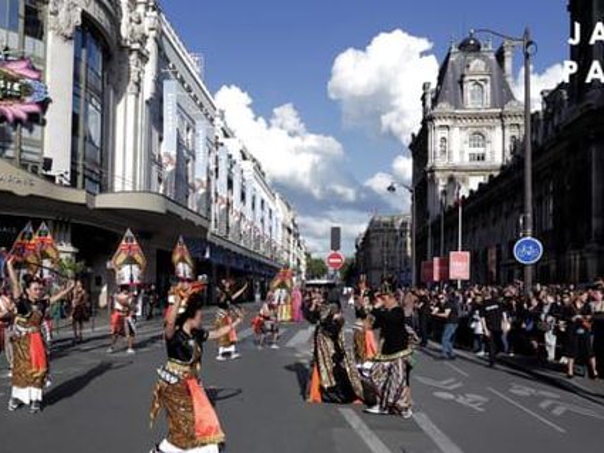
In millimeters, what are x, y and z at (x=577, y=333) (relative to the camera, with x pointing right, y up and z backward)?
(5552, -2157, -15575)

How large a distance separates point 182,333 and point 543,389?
8.82 metres

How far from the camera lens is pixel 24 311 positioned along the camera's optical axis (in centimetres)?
969

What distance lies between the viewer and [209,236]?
183 ft

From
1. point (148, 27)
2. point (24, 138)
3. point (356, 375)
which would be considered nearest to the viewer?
point (356, 375)

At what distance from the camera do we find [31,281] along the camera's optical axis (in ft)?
32.7

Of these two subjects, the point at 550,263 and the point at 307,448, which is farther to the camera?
the point at 550,263

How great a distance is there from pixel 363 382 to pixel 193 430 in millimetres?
4784

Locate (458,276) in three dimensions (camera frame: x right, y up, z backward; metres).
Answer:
(7.83, -2.51, -38.40)

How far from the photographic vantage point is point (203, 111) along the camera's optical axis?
6472 centimetres

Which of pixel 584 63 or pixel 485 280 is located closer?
pixel 584 63

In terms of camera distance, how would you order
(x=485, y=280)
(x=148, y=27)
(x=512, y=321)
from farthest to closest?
(x=485, y=280) > (x=148, y=27) > (x=512, y=321)

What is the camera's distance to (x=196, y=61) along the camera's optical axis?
215ft

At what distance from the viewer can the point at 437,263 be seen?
50.3 metres

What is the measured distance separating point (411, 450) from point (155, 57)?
4196 centimetres

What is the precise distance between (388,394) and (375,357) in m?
0.63

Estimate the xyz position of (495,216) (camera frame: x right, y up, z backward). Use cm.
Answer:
(1372, 70, -5463)

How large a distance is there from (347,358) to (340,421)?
1.73 m

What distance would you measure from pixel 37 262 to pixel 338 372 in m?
6.94

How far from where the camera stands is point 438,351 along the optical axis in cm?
2195

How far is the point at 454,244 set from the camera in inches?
2822

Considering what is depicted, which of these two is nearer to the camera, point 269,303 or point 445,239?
point 269,303

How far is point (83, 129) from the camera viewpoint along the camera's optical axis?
1437 inches
